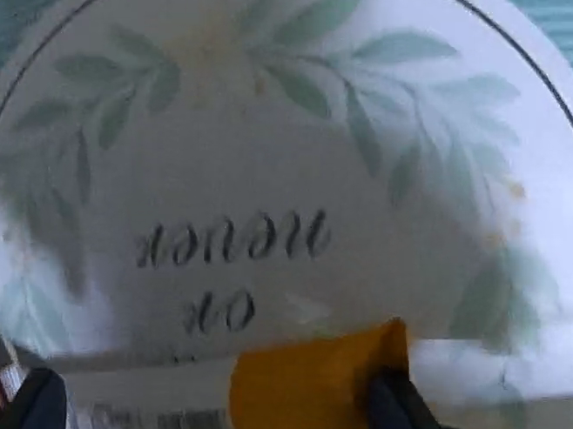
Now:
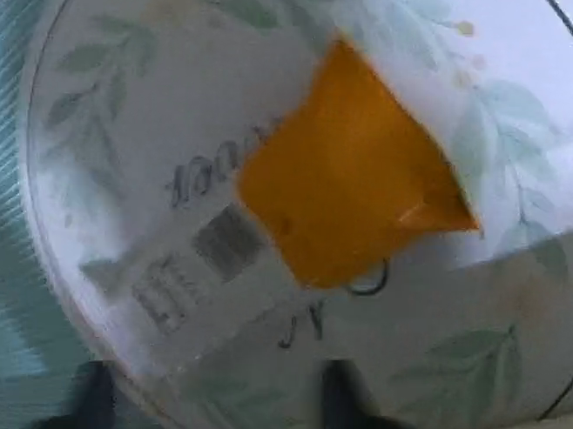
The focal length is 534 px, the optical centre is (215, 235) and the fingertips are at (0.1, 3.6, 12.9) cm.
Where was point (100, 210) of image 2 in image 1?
[49, 238]
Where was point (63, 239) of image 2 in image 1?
out of view
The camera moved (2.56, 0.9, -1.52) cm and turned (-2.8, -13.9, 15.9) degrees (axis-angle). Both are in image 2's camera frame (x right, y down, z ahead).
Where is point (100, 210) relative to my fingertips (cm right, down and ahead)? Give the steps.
In image 1: (49, 238)
Lens distortion: small
Without the rotation = (49, 238) rotated by (2.8, 13.9, -15.9) degrees = (185, 238)
Parallax in x = 185 − 100 = 85 px
Pixels from centre = 185 − 215 = -30 px
Depth = (focal length × move right − pixels from centre × move ahead) / parallax = (534 × 2.56 − (-30) × (-1.52)) / 85 = (1367.04 − 45.6) / 85 = 1321.44 / 85 = 15.5 cm
Right of the camera = (x − centre x) × depth / focal length = (100 − 215) × 15.5 / 534 = -3.3 cm
Down from the camera = (y − centre y) × depth / focal length = (210 − 235) × 15.5 / 534 = -0.7 cm
From the fingertips = (right, down, depth) − fingertips = (-3.3, -0.7, 15.5) − (0.1, 3.6, 12.9) = (-3.4, -4.3, 2.6) cm
Would the fingertips close on that exact spot? no
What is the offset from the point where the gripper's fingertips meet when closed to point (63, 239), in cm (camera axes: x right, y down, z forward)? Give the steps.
In image 1: out of view, so can't triangulate
Estimated depth ≈ 17.3 cm
Right of the camera ≈ -5.1 cm
Down from the camera ≈ 0.1 cm
From the fingertips = (right, down, depth) − fingertips = (-5.1, 0.1, 17.3) − (0.1, 3.6, 12.9) = (-5.2, -3.5, 4.4) cm
Would the fingertips close on that exact spot? no
